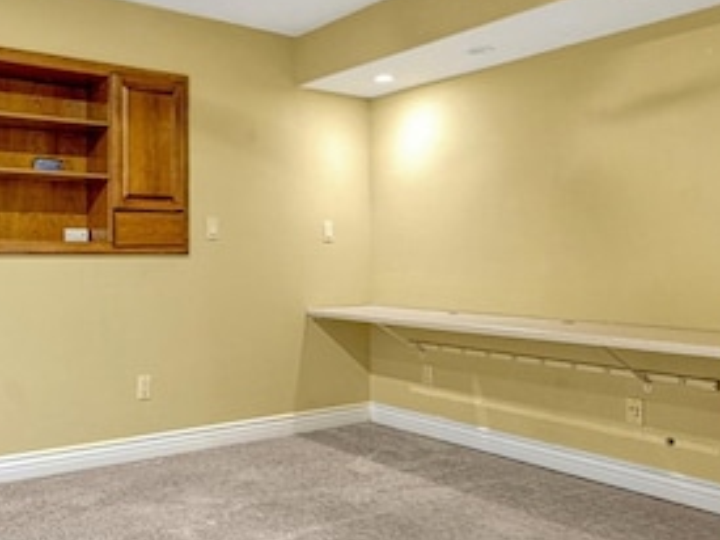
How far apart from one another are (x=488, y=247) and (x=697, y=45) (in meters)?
1.44

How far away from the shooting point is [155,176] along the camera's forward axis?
13.3ft

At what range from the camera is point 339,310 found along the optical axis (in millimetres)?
4794

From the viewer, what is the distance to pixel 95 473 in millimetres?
3671

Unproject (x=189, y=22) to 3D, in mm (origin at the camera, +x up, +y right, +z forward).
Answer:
(1473, -1025, 4230)

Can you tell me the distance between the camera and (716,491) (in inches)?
143

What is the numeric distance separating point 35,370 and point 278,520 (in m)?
1.50

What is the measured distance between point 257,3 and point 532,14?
150 centimetres

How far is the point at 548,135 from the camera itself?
4.25m

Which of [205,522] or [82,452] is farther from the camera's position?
[82,452]

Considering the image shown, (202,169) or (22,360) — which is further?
(202,169)

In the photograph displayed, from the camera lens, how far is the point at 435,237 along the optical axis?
4.82 meters

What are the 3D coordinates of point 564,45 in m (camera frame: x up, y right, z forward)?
(1.18, 1.02, 4.14)

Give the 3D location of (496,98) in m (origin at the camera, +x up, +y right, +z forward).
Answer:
(0.99, 0.74, 4.49)

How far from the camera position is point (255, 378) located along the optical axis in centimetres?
454

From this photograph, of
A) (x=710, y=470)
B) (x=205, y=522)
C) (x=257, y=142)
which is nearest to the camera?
(x=205, y=522)

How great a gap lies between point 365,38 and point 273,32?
0.71 meters

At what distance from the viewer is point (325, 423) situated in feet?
16.1

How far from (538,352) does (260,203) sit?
5.98ft

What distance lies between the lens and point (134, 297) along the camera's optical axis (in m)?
3.98

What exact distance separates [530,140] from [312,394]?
2.04 m

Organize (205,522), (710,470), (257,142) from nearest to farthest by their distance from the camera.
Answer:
1. (205,522)
2. (710,470)
3. (257,142)

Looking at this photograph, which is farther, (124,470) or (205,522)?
(124,470)
